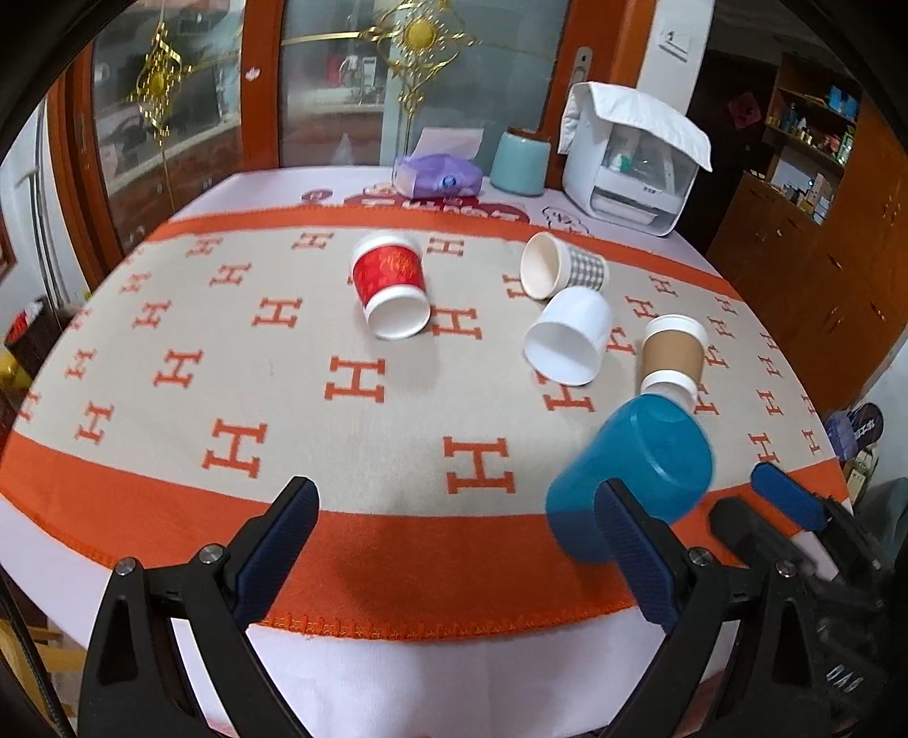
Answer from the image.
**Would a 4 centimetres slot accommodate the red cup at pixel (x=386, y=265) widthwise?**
no

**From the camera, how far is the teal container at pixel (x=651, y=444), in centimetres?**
It's roughly 14.1 centimetres from the lens.

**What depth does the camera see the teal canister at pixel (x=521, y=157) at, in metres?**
0.564 metres.

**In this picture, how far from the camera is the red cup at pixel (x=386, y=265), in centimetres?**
I'd estimate 27.5 centimetres.

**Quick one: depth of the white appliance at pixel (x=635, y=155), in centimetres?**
Approximately 51.6 centimetres.

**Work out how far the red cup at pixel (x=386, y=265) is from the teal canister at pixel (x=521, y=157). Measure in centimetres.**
roughly 48.5 centimetres

